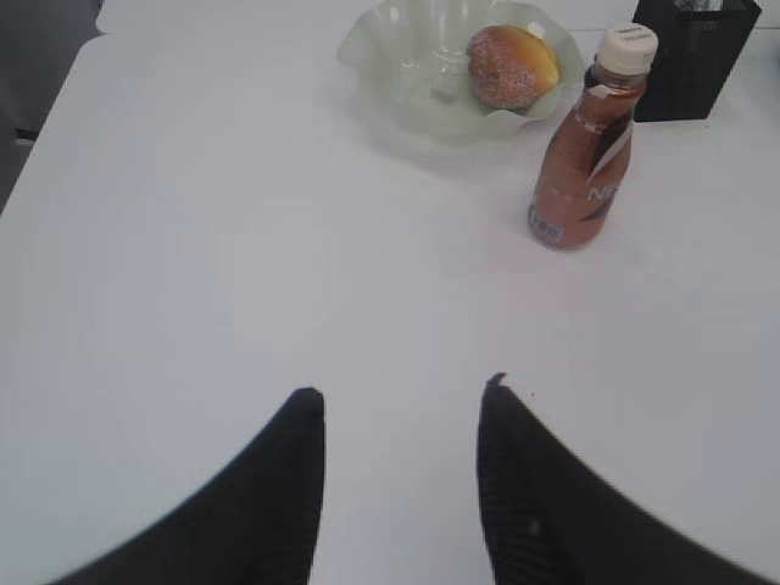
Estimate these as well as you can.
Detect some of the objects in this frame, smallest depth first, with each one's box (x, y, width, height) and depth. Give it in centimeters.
brown plastic bottle: [529, 24, 129, 226]; 39.8 cm
black box: [634, 0, 128, 122]; 50.7 cm
pale green bowl: [338, 0, 247, 141]; 60.6 cm

